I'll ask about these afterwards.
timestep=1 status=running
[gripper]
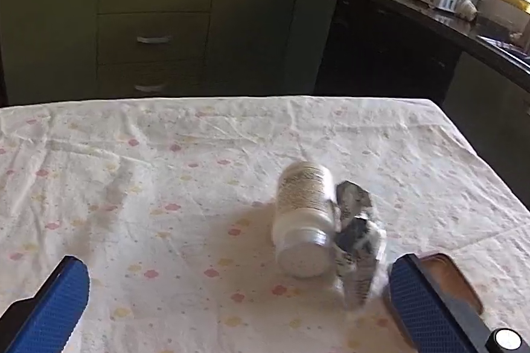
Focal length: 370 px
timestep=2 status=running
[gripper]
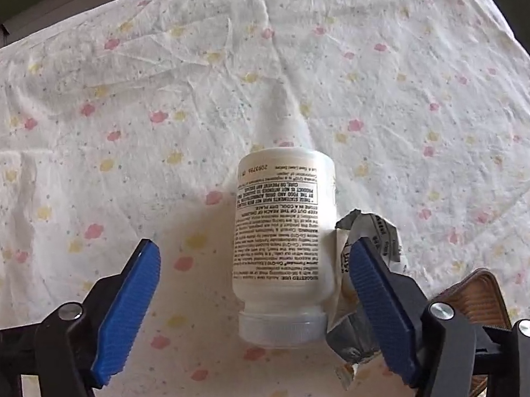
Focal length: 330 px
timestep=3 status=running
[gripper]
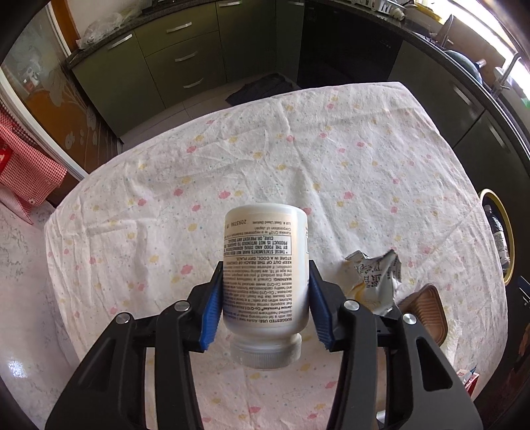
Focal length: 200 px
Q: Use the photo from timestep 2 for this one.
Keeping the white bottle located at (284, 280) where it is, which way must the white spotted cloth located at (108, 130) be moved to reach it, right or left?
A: right
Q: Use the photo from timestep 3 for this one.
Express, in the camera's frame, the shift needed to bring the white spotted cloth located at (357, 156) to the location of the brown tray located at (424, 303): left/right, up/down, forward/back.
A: right 32 mm, then down 146 mm, then back 83 mm
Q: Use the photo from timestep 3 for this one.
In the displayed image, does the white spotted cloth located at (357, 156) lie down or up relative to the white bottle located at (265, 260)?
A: up
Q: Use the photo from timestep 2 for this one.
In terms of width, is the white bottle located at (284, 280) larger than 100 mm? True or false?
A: false
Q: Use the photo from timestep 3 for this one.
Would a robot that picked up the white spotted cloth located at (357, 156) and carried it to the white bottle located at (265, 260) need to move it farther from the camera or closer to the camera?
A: closer
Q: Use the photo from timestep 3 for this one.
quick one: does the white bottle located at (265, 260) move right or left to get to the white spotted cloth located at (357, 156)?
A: right
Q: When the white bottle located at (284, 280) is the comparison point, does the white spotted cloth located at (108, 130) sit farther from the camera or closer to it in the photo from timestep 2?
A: farther
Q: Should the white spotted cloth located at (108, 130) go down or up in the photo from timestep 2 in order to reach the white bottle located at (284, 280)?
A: down
